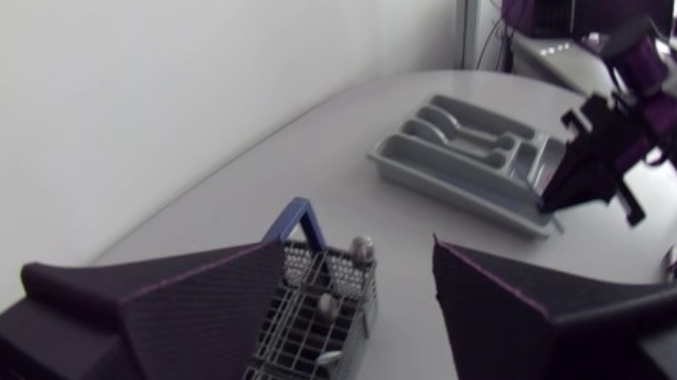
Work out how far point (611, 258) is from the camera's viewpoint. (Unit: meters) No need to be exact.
About 0.44 m
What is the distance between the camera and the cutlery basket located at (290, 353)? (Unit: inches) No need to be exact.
About 13 in
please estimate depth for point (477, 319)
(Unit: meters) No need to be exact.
About 0.07 m
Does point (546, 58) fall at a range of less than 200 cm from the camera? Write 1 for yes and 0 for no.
1
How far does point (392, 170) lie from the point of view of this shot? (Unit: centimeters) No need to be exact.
About 63 cm
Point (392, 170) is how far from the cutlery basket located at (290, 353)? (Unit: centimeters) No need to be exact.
About 40 cm
